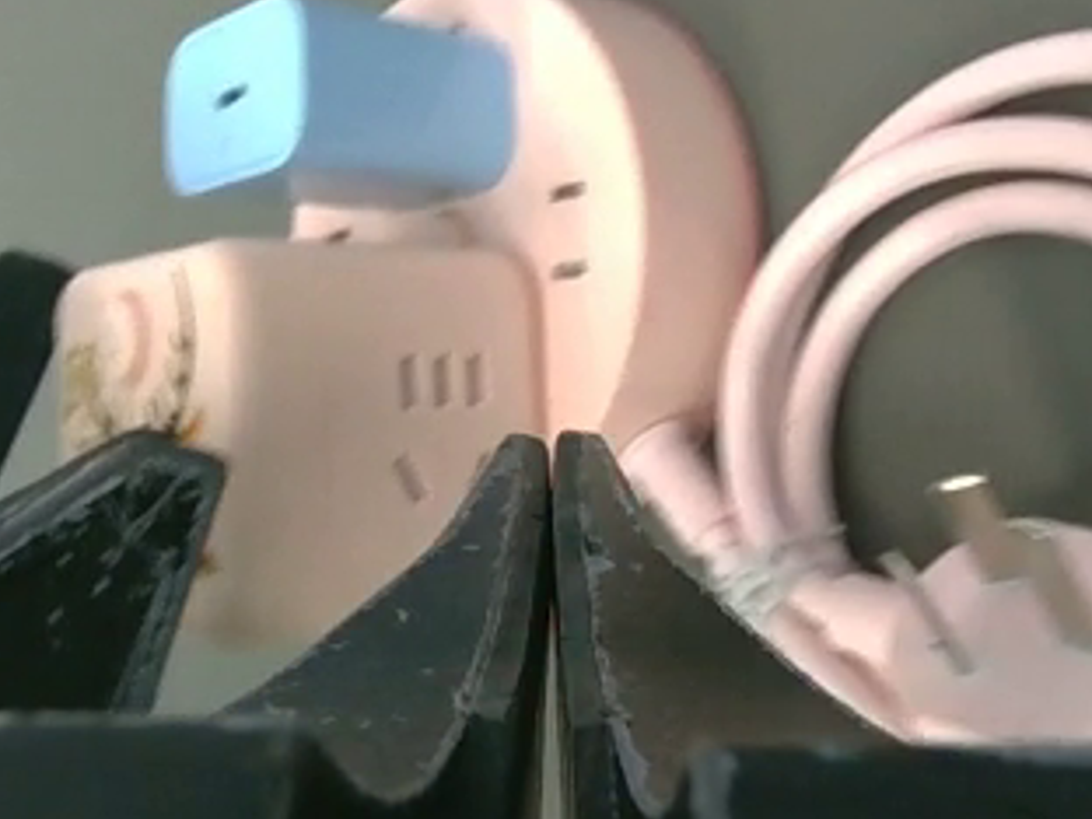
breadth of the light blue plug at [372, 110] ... 1.3 in.
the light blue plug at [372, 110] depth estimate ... 8.6 in.
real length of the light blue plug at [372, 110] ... 2.3 in.
